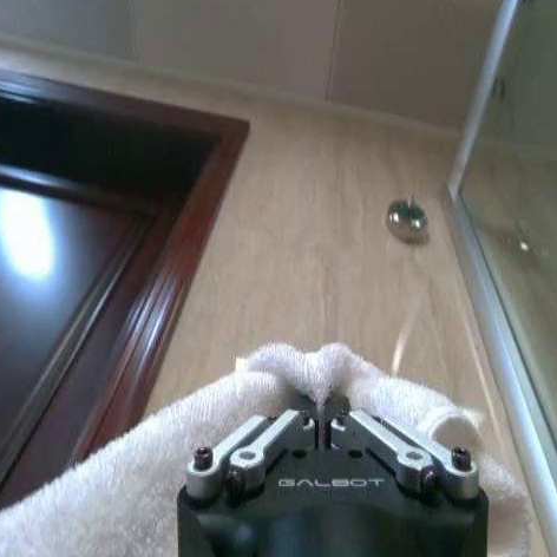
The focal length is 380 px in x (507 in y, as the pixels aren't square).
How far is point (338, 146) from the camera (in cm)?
96.0
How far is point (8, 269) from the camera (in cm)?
69.5
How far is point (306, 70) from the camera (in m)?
1.051
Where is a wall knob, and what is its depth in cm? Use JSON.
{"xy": [408, 218], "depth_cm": 76.9}
